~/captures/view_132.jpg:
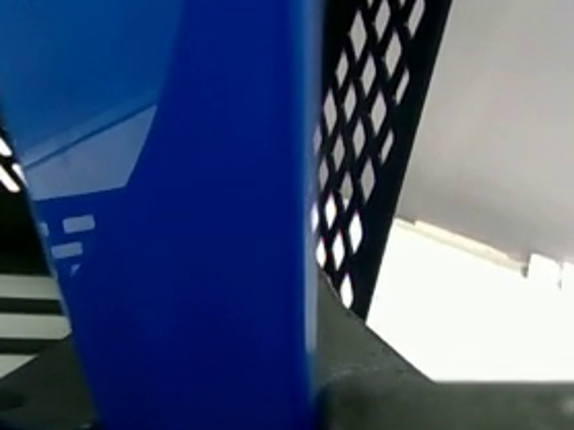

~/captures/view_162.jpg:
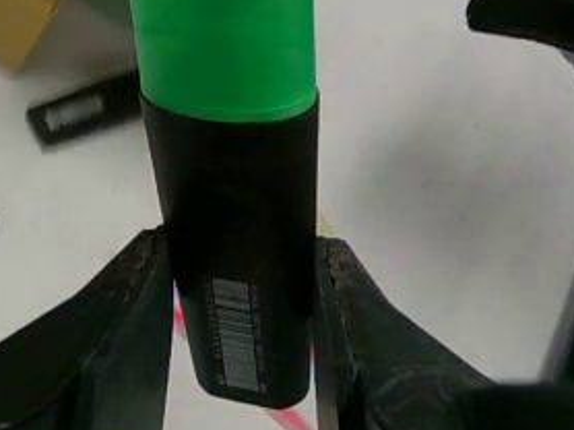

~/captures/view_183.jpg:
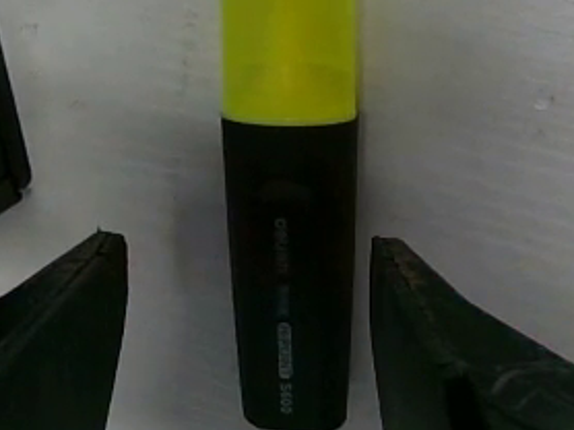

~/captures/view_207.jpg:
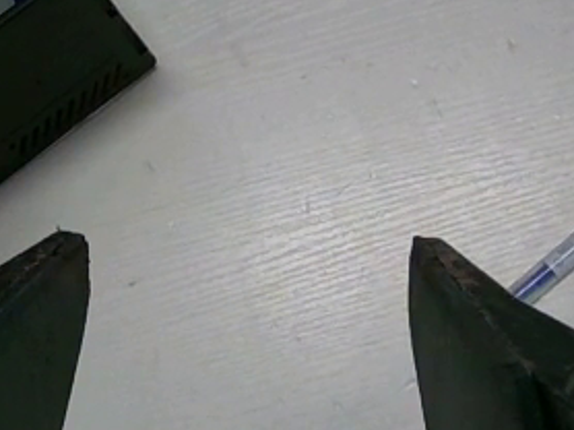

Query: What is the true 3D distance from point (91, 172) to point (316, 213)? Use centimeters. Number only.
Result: 10.5
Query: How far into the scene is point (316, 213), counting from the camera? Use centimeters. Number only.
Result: 34.5
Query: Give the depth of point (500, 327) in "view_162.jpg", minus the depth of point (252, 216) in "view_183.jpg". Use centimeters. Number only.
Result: 39.3
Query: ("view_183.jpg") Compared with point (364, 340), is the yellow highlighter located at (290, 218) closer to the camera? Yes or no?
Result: yes
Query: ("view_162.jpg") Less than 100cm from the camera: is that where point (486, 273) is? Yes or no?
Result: yes
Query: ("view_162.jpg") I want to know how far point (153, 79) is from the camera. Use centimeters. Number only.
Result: 11.8
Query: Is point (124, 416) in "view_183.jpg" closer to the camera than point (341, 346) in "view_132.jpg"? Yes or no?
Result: no
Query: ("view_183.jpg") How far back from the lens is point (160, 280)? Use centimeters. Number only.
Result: 19.1
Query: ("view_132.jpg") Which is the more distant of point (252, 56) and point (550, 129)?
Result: point (550, 129)
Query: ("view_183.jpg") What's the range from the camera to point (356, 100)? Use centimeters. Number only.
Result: 16.1
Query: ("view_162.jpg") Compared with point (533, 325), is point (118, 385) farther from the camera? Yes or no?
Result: no
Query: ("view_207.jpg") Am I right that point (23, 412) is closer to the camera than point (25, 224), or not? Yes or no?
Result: yes
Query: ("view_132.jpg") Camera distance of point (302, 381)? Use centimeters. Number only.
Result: 6.4
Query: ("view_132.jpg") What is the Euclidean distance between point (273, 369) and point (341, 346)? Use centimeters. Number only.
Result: 3.1
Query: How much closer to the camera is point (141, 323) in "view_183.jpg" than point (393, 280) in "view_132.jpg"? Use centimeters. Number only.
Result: 29.6
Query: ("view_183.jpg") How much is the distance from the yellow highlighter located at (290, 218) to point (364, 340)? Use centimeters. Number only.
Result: 4.2
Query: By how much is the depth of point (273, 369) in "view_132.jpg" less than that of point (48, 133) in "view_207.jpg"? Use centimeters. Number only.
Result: 29.7
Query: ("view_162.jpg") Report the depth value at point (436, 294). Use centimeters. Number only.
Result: 53.6
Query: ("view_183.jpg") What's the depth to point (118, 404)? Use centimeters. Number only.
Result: 20.5
